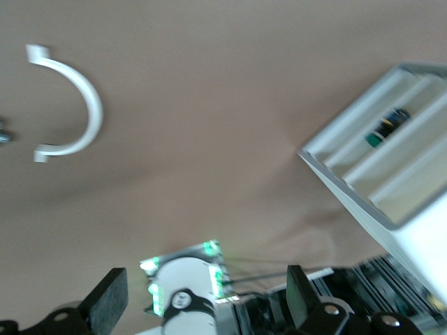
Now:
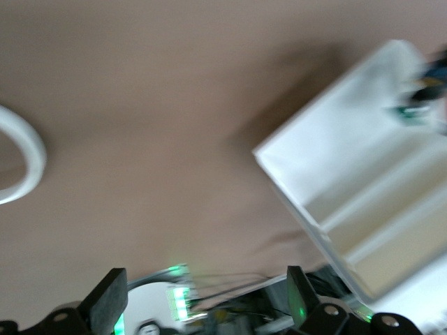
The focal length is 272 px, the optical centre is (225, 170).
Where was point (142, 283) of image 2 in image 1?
[178, 256]
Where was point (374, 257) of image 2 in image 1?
[397, 192]
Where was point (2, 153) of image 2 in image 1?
[68, 112]
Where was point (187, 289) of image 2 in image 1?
[220, 271]
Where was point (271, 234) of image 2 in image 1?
[302, 215]
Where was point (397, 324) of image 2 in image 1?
on the gripper
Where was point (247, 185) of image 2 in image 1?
[273, 156]
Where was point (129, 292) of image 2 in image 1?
[165, 267]
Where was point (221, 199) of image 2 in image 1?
[248, 169]
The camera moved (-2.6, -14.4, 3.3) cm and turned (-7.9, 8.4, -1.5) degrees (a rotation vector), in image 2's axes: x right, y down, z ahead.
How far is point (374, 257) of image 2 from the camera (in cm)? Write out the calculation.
In image 1: (397, 192)
Lens distortion: small
With the camera's turn undone = (397, 192) rotated by (7.9, -8.4, 1.5) degrees = (345, 158)
Shift in y = 158 - 257 = -99 px
Pixels from centre = 158 - 170 = -12 px
Depth = (focal length * move down - pixels from centre * move ahead) / shift = (272 * (-14.4) - (-12) * 3.3) / (-99) = (-3916.8 - (-39.6)) / (-99) = -3877.2 / (-99) = 39.2 cm
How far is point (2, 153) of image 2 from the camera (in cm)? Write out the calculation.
In image 1: (68, 112)
Lens distortion: small
With the camera's turn undone = (68, 112) rotated by (7.9, -8.4, 1.5) degrees = (3, 57)
Shift in y = 57 - 153 = -96 px
Pixels from centre = 57 - 170 = -113 px
Depth = (focal length * move down - pixels from centre * move ahead) / shift = (272 * (-14.4) - (-113) * 3.3) / (-96) = (-3916.8 - (-372.9)) / (-96) = -3543.9 / (-96) = 36.9 cm
